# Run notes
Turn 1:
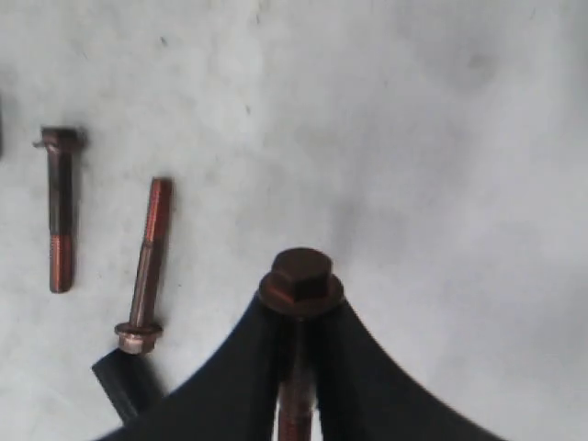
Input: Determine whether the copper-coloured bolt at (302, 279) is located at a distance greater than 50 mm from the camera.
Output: yes
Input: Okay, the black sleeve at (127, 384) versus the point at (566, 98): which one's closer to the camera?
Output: The point at (566, 98) sits closer.
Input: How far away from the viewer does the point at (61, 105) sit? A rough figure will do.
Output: 205 mm or so.
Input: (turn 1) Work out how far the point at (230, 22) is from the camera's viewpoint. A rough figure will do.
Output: Looks like 182 mm.
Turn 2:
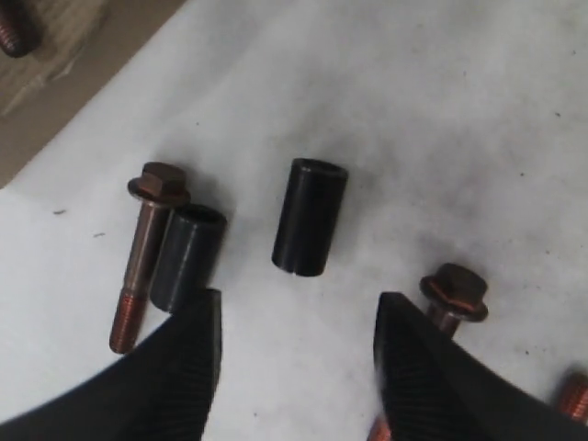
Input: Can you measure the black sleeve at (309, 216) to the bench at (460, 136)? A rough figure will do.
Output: It's about 52 mm.
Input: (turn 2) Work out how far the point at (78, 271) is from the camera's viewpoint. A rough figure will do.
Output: Maybe 178 mm.
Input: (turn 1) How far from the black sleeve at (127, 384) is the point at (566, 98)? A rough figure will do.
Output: Looks like 202 mm.
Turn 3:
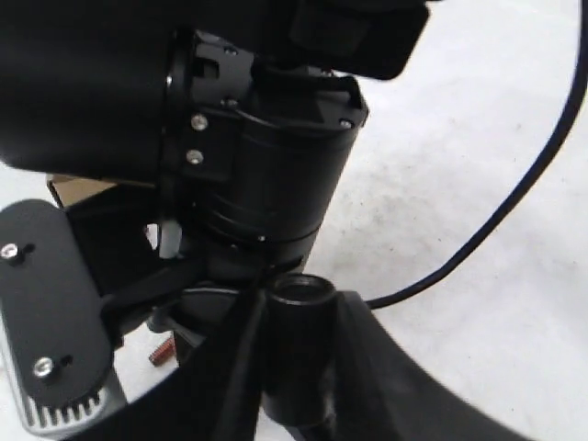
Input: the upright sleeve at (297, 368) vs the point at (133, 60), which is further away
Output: That's the point at (133, 60).
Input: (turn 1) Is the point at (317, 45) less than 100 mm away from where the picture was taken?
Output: no
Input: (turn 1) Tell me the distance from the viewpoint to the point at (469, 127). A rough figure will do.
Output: About 165 mm.
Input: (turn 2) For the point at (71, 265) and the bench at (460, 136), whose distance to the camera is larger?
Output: The point at (71, 265) is farther.
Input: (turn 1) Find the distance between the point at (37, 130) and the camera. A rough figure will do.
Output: Approximately 210 mm.
